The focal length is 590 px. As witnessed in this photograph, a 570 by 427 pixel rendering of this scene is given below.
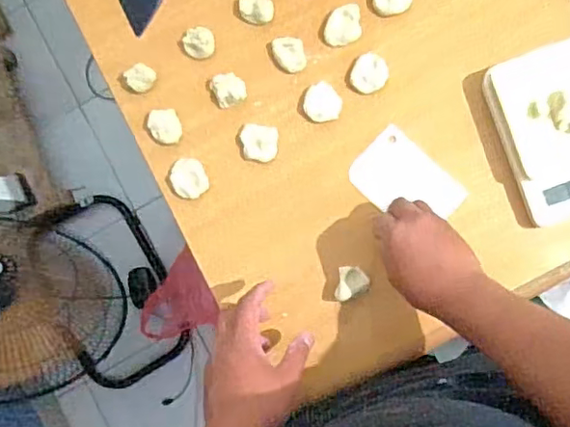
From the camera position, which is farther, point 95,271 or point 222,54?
point 95,271

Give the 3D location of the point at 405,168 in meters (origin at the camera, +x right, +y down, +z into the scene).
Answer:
(0.131, -0.049, 0.631)

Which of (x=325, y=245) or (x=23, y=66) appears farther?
(x=23, y=66)

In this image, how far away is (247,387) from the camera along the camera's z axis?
1.659 ft

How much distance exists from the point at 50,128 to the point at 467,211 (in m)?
1.28

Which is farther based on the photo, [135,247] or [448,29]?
[135,247]

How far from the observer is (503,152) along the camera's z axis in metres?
0.61

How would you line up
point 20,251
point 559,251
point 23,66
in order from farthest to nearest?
point 23,66 → point 20,251 → point 559,251

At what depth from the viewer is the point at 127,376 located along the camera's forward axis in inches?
56.11

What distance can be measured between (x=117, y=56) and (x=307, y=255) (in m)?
0.31

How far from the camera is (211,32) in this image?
67.4 centimetres

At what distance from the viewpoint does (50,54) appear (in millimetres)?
1635

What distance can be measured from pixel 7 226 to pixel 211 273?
0.93 m

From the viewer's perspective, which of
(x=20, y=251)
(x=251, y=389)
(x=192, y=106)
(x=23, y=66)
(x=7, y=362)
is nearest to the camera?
(x=251, y=389)

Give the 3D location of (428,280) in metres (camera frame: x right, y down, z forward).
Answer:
(0.124, 0.057, 0.496)

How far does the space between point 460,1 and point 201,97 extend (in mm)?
302

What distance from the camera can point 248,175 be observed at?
0.66 metres

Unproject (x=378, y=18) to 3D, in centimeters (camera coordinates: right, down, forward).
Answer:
(10.3, -21.3, 64.4)

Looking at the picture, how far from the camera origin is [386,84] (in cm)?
63.7

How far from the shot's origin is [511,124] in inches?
22.98

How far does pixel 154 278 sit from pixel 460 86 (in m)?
1.01

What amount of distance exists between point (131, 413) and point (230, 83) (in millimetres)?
1053

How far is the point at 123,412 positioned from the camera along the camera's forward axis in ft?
4.75
